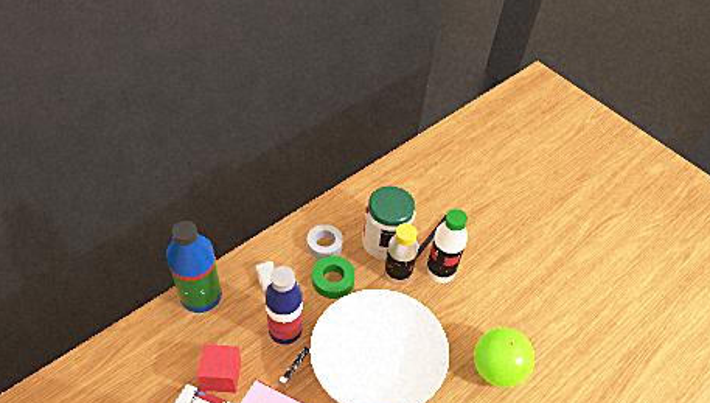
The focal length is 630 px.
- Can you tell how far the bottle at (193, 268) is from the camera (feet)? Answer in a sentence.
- The camera is 2.7 ft from the bottle at (193, 268).
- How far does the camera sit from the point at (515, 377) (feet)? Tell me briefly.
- 2.7 ft, roughly.
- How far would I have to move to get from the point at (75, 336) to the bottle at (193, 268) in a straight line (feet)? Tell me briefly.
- Straight line: 2.1 ft.
